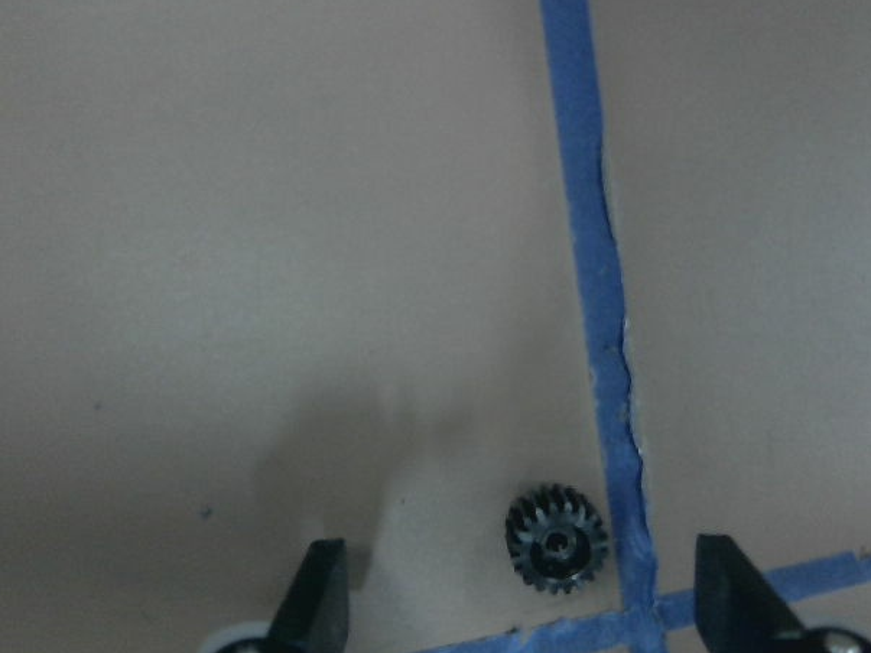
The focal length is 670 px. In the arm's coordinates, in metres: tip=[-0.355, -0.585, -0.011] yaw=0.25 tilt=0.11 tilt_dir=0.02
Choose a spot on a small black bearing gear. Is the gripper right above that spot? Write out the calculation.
Small black bearing gear: pixel (558, 539)
Going straight down, the gripper lands at: (518, 560)
Error right in the image ~ 0.008 m
Error up in the image ~ 0.009 m
Image right, in the arm's axes = (cos(yaw), sin(yaw)) = (cos(0.25), sin(0.25)) = (0.969, 0.247)
Image up, in the arm's axes = (-sin(yaw), cos(yaw)) = (-0.247, 0.969)
Move = error right * image right + error up * image up = 0.008 * (0.969, 0.247) + 0.009 * (-0.247, 0.969) = (0.006, 0.011) m
New position = tip + move = (-0.355, -0.585) + (0.006, 0.011) = (-0.349, -0.574) m
Distance to move = sqrt(0.006**2 + 0.011**2) = 0.013 m
Lined up (within 0.02 m)? 0.013 < 0.02, so yes
